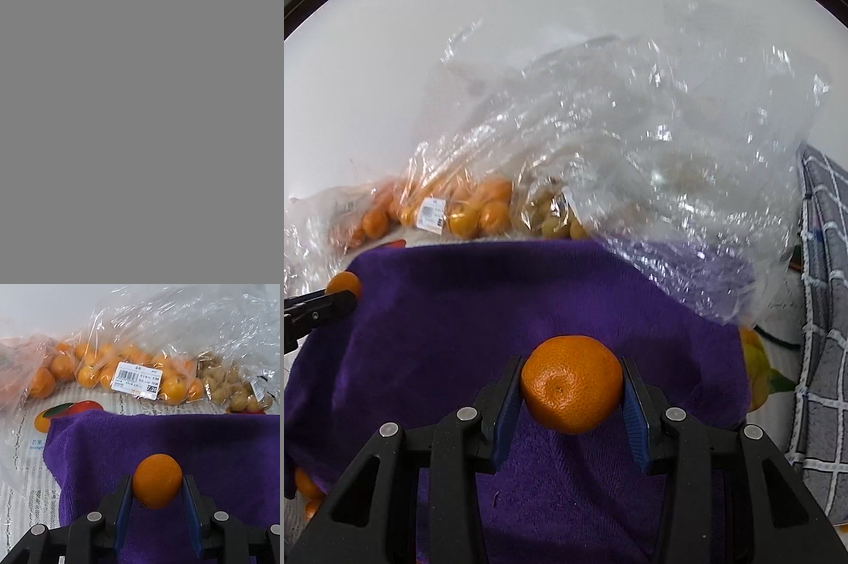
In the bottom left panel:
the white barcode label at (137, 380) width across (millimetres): 39
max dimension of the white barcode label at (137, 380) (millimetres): 58
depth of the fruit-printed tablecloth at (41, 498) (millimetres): 142
